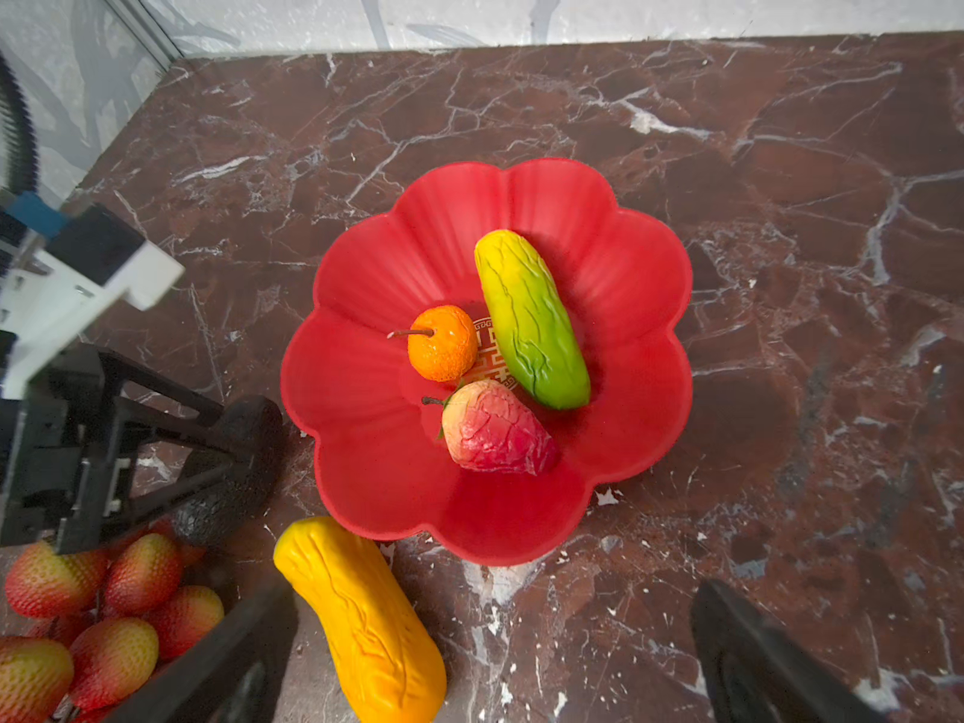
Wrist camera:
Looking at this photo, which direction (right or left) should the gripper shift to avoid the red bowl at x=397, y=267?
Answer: right
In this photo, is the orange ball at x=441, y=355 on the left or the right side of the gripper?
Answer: left
